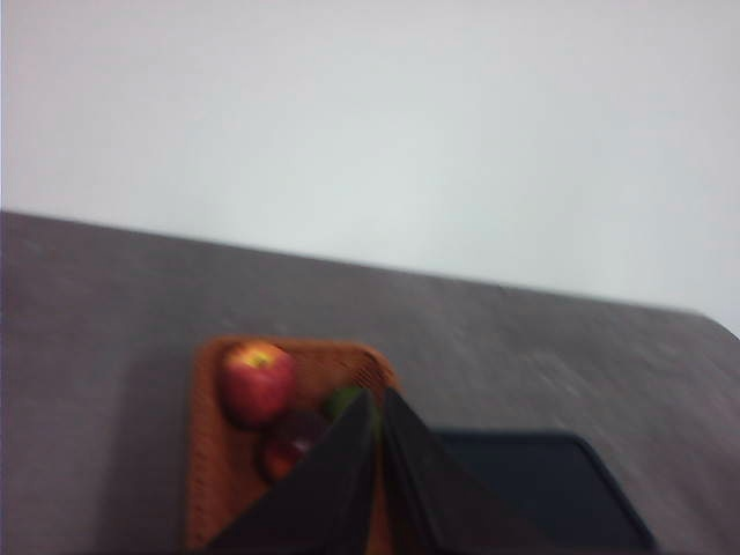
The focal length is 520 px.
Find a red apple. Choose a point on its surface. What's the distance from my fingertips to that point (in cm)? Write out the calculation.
Where the fingertips would meet: pixel (382, 403), depth ≈ 12.3 cm
Red apple: pixel (258, 372), depth ≈ 46.6 cm
Forward = object depth − fingertip depth = 46.6 − 12.3 = 34.3 cm
Right of the fingertips ≈ -10.8 cm
Down from the fingertips ≈ 5.5 cm
Straight-line distance = √(forward² + right² + down²) = √(34.3² + (-10.8)² + 5.5²) = 36.4 cm
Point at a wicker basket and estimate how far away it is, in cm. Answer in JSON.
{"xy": [224, 480], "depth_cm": 43.1}
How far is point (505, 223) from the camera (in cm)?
91.2
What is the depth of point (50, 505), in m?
0.391
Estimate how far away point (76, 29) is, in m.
0.609
